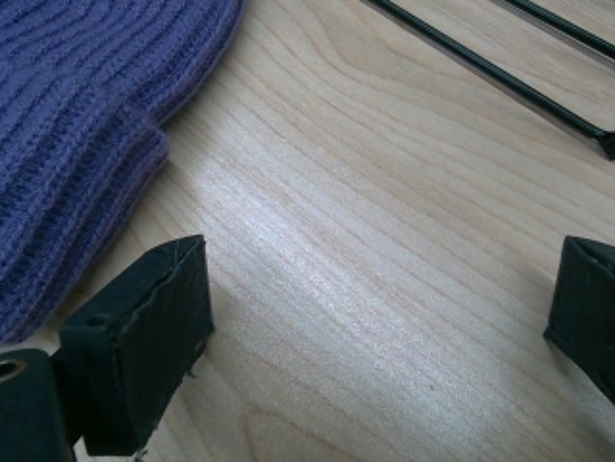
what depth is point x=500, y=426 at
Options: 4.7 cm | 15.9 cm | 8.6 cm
8.6 cm

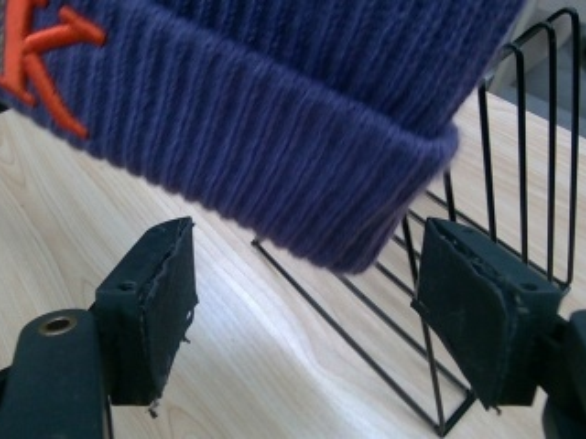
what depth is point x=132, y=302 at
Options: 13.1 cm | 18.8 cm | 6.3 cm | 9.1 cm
6.3 cm

